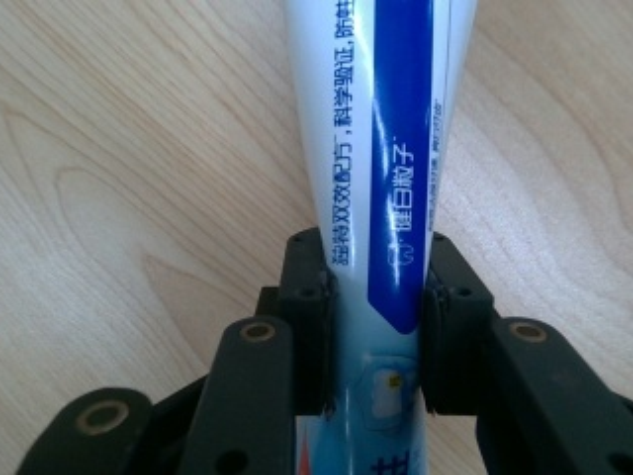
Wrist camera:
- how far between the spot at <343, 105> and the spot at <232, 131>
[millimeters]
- roughly 82 mm
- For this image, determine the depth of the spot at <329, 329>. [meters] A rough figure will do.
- roughly 0.08 m
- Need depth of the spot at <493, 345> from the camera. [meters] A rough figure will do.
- roughly 0.07 m
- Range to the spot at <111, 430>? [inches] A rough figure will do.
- roughly 2 in
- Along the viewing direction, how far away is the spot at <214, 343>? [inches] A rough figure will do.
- roughly 6 in
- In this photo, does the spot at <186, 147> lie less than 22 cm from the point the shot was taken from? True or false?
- true
